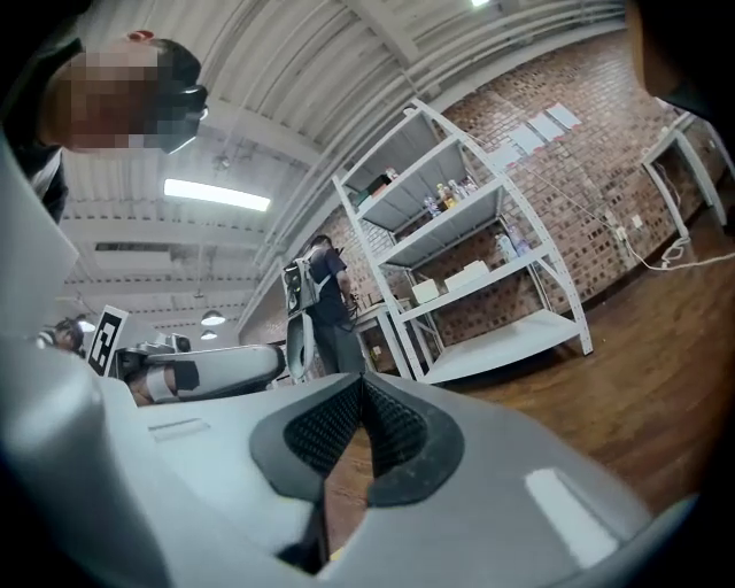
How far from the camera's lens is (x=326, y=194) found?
6.540ft

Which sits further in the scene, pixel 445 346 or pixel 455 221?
pixel 445 346

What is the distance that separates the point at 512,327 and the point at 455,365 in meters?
0.47

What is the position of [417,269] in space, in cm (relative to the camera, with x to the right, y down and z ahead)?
(42.1, -16.3, 142.5)

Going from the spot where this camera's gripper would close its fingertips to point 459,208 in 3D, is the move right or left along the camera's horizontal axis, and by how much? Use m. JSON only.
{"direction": "right", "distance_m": 0.447}

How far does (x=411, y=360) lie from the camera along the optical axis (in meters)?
0.91

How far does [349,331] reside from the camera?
1.03 meters

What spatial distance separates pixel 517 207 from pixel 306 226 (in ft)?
7.85

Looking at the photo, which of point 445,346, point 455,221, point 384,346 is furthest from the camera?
point 384,346

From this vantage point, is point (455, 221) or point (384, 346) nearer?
point (455, 221)

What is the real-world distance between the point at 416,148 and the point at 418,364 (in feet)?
4.91

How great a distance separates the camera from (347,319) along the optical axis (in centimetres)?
105.9

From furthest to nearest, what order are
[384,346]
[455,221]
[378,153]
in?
[384,346] > [378,153] > [455,221]

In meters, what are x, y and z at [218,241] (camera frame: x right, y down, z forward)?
(-1.936, -0.612, 1.816)

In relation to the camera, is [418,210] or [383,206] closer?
[383,206]

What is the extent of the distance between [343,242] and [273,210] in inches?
46.66

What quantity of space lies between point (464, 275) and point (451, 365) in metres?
0.50

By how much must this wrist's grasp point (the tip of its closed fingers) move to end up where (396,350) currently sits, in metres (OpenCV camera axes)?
(0.187, 0.328, 0.913)

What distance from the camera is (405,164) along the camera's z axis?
1212mm

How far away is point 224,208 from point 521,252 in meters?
2.81

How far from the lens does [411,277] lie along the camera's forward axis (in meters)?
1.42

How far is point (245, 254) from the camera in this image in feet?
8.18

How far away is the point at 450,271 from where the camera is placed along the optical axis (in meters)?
1.26

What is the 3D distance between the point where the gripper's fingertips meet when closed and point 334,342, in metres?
0.94

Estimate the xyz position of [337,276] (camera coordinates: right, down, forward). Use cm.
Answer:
(-18.3, -7.5, 103.4)

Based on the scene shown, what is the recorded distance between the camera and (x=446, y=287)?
1.28m

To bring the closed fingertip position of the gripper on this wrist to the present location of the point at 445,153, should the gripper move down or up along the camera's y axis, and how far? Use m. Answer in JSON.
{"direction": "up", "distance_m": 0.832}
